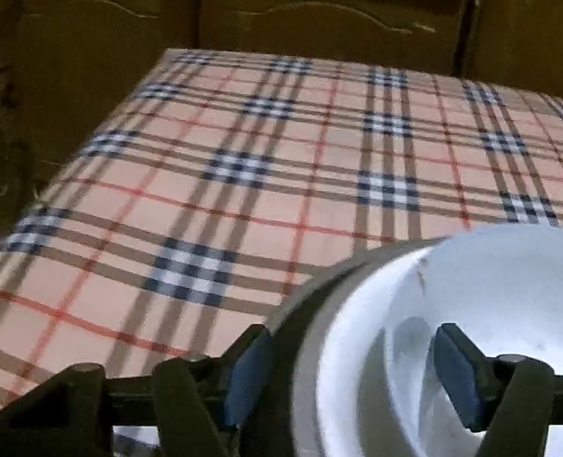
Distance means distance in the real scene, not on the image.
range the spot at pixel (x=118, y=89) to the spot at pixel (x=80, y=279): 0.597 m
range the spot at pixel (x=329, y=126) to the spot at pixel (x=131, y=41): 0.461 m
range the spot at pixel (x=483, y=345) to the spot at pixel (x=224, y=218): 0.167 m
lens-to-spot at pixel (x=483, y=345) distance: 0.162 m
